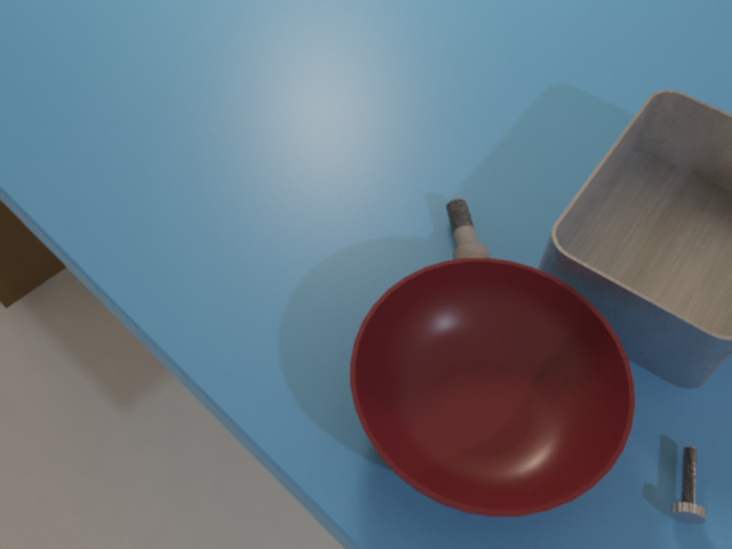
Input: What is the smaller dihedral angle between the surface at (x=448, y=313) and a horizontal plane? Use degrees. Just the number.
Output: 42
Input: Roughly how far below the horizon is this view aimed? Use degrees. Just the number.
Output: 56
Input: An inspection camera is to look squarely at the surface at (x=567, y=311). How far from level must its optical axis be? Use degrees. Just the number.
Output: 24
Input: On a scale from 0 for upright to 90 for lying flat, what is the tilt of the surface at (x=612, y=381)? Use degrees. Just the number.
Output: 24
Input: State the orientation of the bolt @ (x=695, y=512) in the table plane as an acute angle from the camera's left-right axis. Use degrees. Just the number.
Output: 74
